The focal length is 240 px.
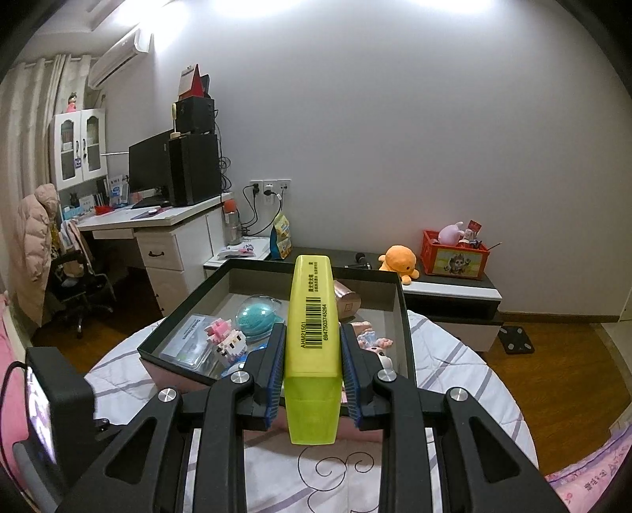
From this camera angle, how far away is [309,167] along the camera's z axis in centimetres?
119.4

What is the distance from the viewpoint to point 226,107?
1120 millimetres

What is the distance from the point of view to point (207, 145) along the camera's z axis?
3.575ft

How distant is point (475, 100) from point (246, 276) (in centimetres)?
136.3

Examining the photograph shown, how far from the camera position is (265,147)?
3.911ft

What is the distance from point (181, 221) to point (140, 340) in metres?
0.853

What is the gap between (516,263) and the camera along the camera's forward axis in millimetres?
1107

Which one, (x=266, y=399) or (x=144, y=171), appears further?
(x=144, y=171)

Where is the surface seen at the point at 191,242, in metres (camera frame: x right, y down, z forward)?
(-0.566, -0.131, 1.057)

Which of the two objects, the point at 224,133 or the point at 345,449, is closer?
the point at 345,449

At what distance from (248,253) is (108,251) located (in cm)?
151.7

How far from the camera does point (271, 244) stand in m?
1.229

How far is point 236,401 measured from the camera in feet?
0.222

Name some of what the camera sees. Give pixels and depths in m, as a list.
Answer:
- monitor [150, 166]: 1.206 m
- yellow highlighter [314, 312]: 0.114 m
- low cabinet [454, 292]: 0.927 m

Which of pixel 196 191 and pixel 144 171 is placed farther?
pixel 144 171

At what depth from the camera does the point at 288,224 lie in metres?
1.316

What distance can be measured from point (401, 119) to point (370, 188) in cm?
40.3

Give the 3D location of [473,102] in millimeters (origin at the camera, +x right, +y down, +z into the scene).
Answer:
(833, -865, 811)
